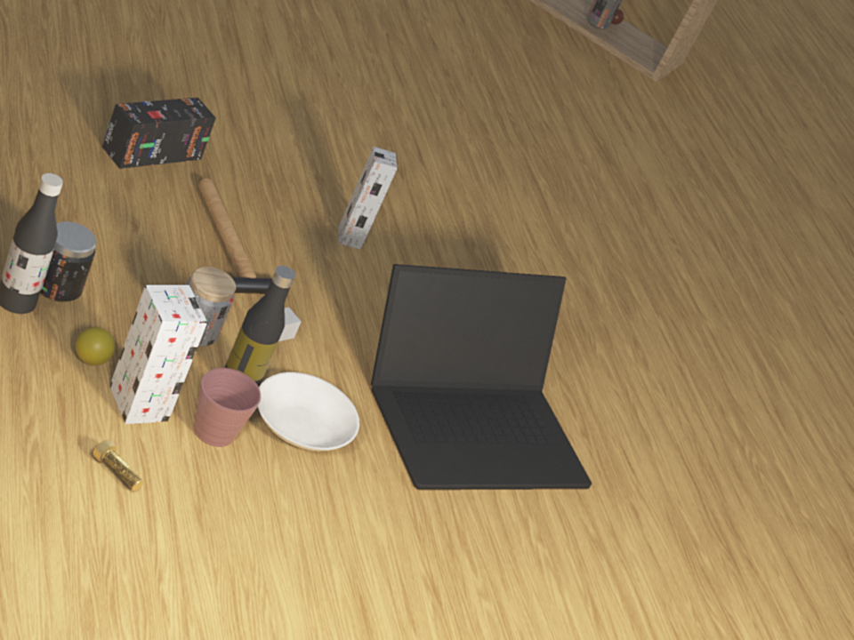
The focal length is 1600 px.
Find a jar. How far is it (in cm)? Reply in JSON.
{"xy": [69, 262], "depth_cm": 238.1}
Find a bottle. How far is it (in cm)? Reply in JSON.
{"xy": [31, 250], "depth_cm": 230.7}
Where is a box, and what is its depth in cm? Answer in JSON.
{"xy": [158, 132], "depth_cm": 275.1}
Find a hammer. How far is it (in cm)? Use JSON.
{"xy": [232, 244], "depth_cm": 267.3}
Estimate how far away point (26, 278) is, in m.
2.34
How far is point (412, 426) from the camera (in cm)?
250.5
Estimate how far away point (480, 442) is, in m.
2.54
